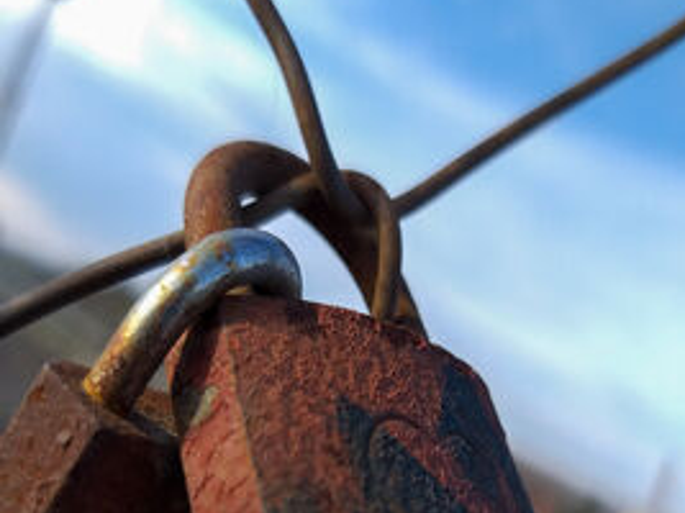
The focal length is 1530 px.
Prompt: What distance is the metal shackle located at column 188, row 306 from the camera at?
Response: It's 152 mm away.

